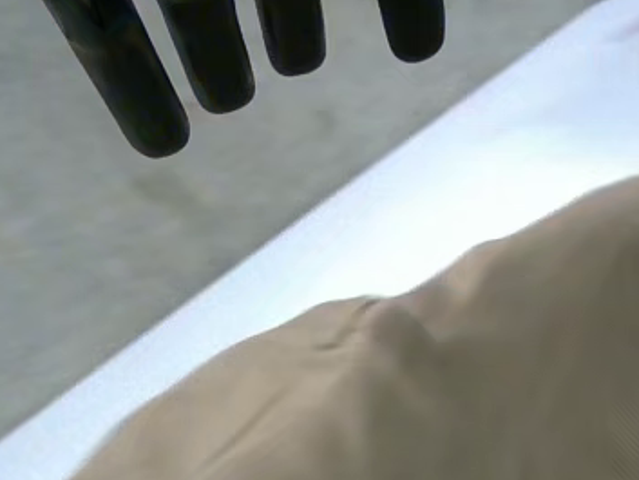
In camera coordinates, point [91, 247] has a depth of 67 centimeters.
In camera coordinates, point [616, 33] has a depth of 73 centimeters.
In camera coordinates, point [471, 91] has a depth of 83 centimeters.
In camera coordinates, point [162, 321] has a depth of 70 centimeters.
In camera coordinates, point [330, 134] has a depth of 76 centimeters.
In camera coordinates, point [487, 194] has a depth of 54 centimeters.
